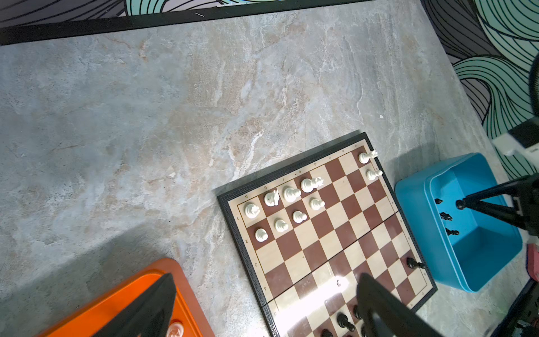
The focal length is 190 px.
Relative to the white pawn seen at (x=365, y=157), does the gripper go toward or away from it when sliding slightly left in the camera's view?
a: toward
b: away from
b: away from
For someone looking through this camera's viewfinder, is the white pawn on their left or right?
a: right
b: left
a: right
